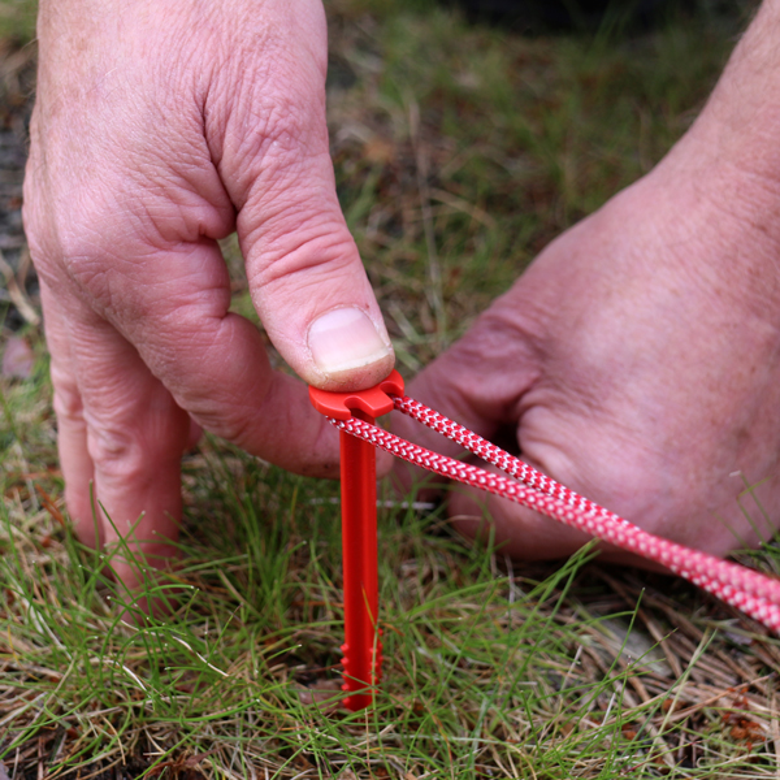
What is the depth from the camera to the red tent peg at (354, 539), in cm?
50.3
